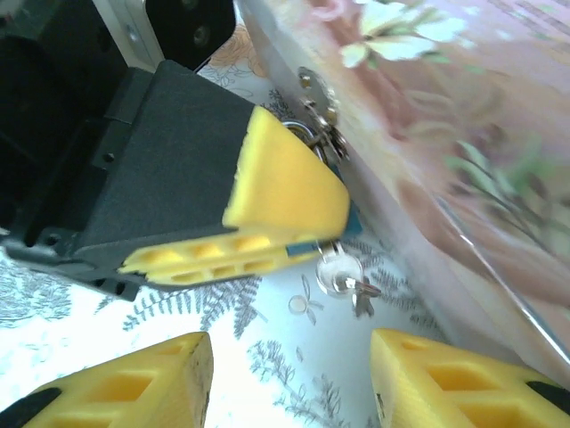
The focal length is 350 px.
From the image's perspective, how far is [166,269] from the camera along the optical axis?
4.04 inches

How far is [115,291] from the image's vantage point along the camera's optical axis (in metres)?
0.129

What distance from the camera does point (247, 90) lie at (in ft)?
0.735

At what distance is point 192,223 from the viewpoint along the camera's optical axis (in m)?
0.080

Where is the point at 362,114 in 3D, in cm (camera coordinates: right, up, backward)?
(1.9, 2.5, -8.6)

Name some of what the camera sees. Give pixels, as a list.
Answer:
- small silver key (343, 276)

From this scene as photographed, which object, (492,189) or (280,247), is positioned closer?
(492,189)

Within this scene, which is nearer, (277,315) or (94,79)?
(94,79)

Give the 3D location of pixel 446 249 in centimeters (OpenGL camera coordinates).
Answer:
(3.6, -0.8, -7.7)

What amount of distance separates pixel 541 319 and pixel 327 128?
0.227ft

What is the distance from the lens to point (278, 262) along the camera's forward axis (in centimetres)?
11.8

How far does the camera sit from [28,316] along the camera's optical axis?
20.0cm

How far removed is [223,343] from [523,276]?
13.3cm

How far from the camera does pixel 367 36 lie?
98 millimetres

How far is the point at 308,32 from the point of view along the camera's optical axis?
103 millimetres

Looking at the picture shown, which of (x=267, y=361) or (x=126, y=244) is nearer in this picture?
(x=126, y=244)

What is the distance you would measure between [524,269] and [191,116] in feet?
0.276

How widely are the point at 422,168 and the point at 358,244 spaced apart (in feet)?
0.294
